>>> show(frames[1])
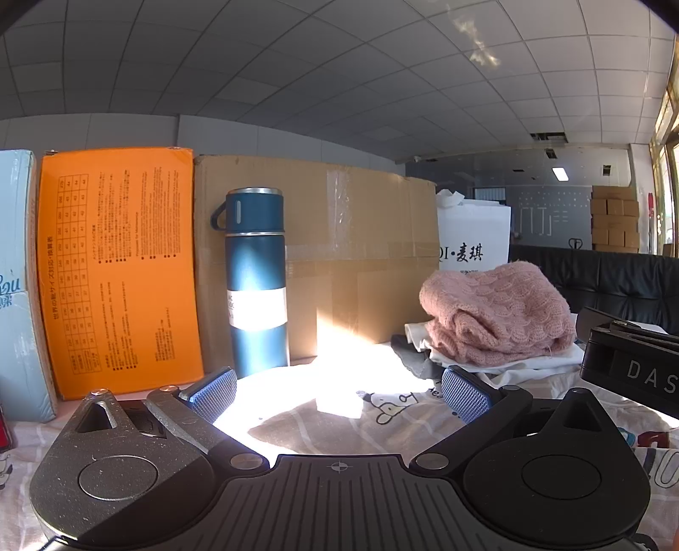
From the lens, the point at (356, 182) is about 0.457 m away.
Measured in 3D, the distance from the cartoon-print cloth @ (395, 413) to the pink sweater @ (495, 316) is 0.151 m.
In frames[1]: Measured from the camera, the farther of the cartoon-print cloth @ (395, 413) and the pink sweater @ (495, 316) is the pink sweater.
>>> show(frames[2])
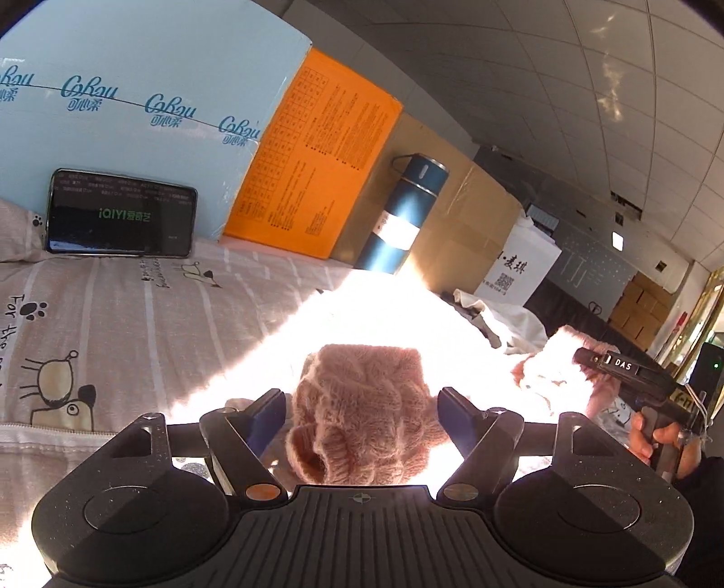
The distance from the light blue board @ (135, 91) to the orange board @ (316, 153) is 0.275 m.
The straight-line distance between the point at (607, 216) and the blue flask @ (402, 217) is 5.960 m.
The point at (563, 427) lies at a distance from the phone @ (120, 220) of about 0.342 m.
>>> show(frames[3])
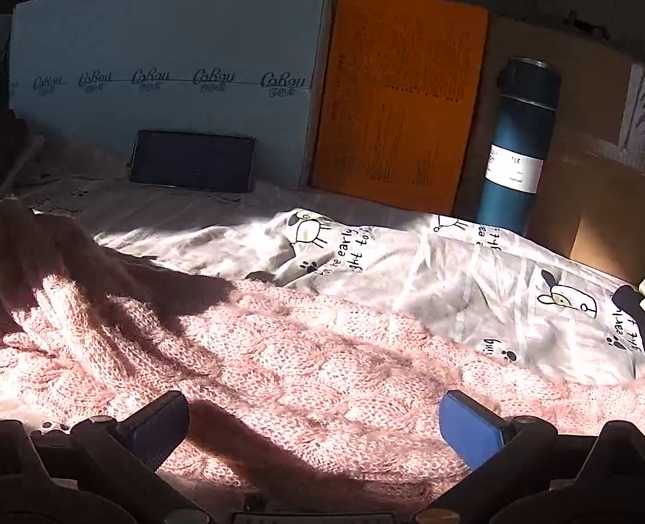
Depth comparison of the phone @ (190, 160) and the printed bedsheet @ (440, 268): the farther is the phone.
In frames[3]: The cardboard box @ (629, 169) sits 0.420 m from the camera.
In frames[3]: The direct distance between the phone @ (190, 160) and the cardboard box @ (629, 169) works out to 0.550 m.
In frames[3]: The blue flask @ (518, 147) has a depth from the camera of 0.412 m.
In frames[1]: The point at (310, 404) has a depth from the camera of 0.265 m.
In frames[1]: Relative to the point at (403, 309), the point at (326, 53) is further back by 1.721 m.
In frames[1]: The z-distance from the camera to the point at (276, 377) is 0.312 m.
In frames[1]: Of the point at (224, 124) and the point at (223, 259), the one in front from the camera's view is the point at (223, 259).
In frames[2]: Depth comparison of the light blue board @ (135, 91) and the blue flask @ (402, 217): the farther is the blue flask.
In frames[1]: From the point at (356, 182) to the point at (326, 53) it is 2.684 m.
